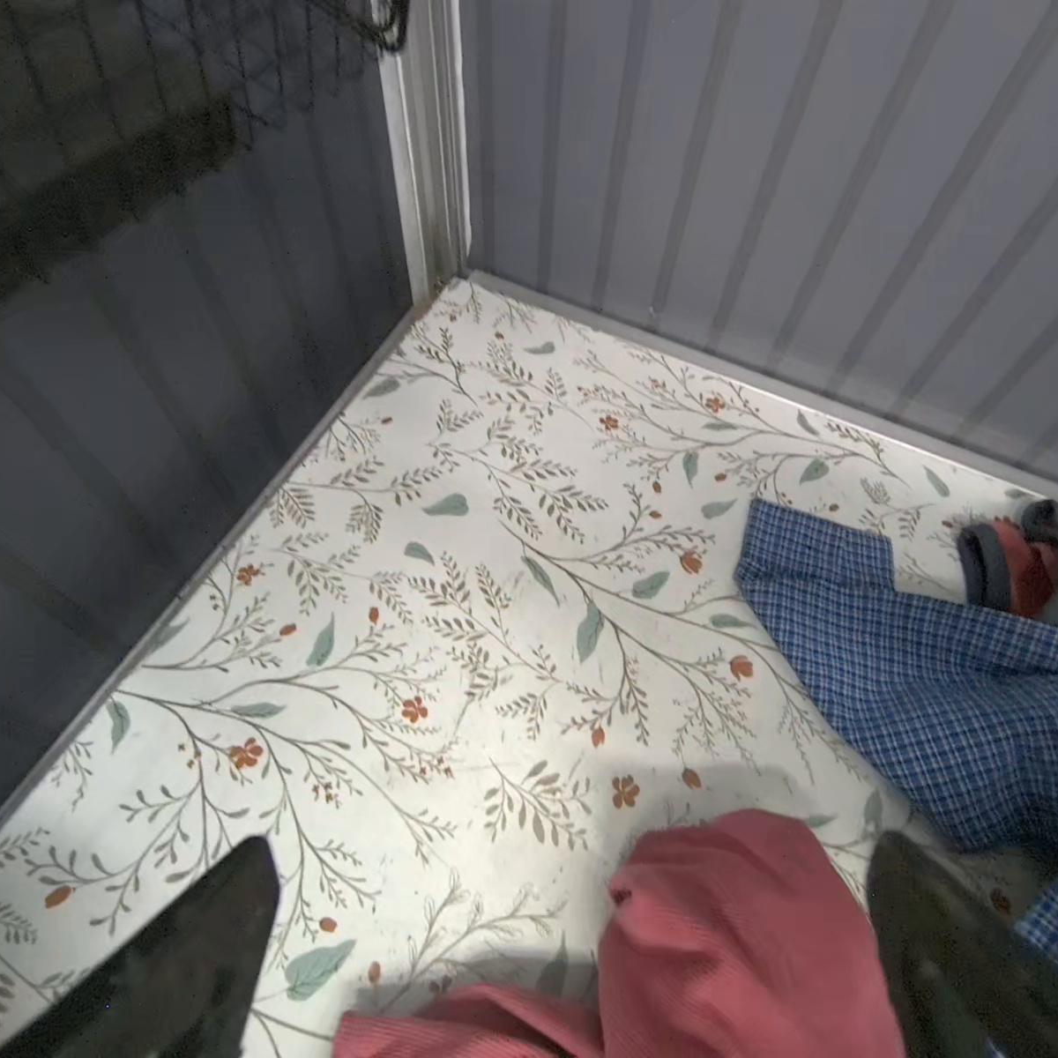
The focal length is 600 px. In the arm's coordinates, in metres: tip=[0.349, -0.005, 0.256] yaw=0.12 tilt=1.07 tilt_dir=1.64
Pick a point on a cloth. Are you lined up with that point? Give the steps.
Cloth: at (737, 945)
Where the gripper would land, going straight down: (519, 937)
Offset right in the image ≈ 0.079 m
Offset up in the image ≈ -0.006 m
Image right, in the arm's axes = (cos(yaw), sin(yaw)) = (cos(0.12), sin(0.12)) = (0.993, 0.120)
Image up, in the arm's axes = (-sin(yaw), cos(yaw)) = (-0.120, 0.993)
Move = offset right * image right + offset up * image up = 0.079 * (0.993, 0.120) + (-0.006) * (-0.120, 0.993) = (0.079, 0.004) m
Target = tip + move = (0.349, -0.005) + (0.079, 0.004) = (0.428, -0.001) m
Distance to move = sqrt(0.079^2 + 0.004^2) = 0.079 m
Lined up (within 0.02 m)? 0.079 >= 0.02, so no
